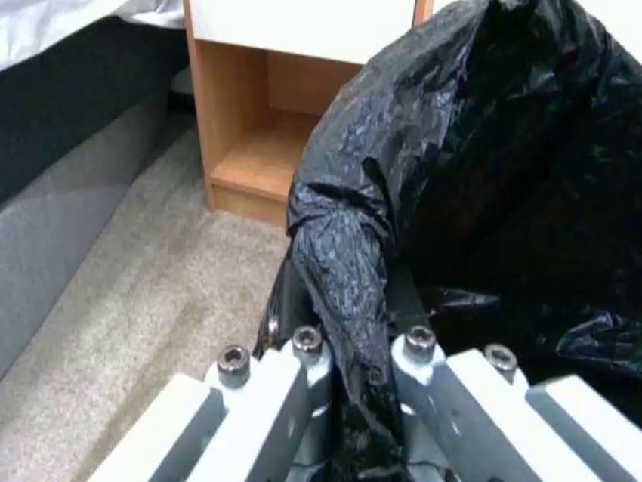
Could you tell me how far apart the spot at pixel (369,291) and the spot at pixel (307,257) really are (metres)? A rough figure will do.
0.02
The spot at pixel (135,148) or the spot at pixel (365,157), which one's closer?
spot at pixel (365,157)
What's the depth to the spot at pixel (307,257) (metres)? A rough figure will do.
0.11
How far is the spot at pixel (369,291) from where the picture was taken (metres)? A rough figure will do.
0.10
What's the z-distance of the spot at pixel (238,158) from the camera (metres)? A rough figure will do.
0.81
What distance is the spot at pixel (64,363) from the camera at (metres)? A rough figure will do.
0.53
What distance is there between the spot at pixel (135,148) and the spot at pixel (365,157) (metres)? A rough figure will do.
0.85
